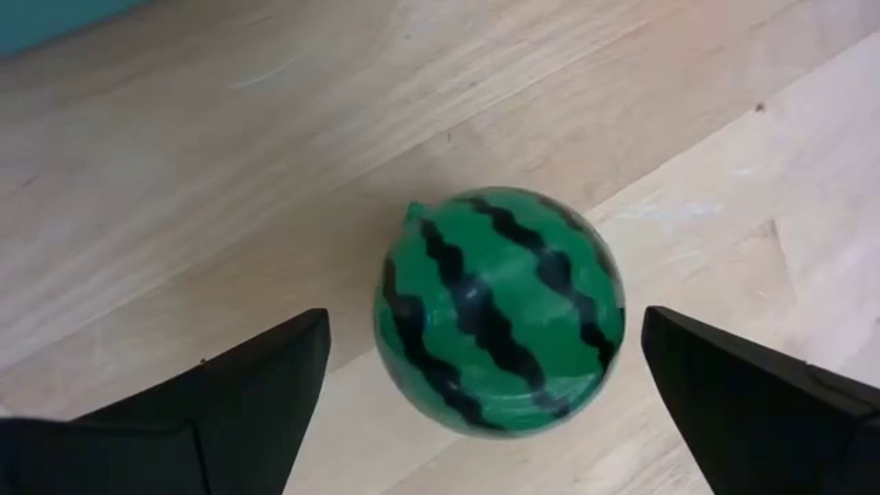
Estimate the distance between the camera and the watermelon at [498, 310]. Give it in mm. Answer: around 87 mm
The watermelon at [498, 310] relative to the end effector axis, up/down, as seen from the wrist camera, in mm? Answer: 14 mm up
